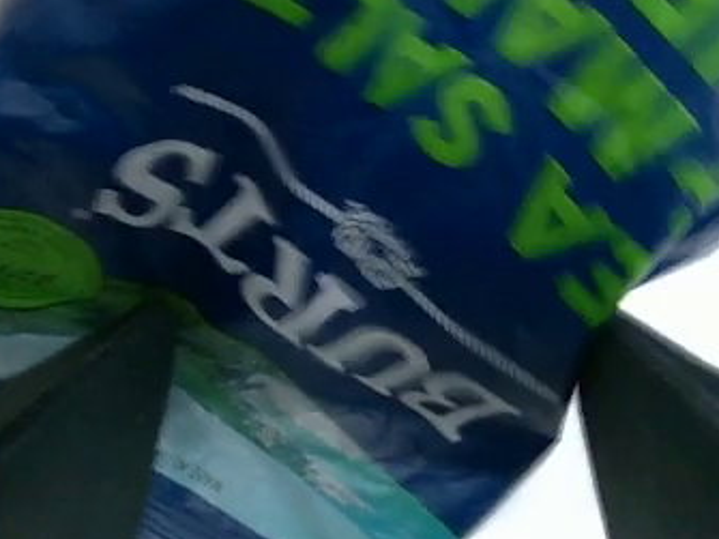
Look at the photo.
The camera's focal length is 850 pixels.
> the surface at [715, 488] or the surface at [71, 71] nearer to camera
the surface at [715, 488]
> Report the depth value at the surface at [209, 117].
11.4 centimeters
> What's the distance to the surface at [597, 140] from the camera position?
10.8 centimeters
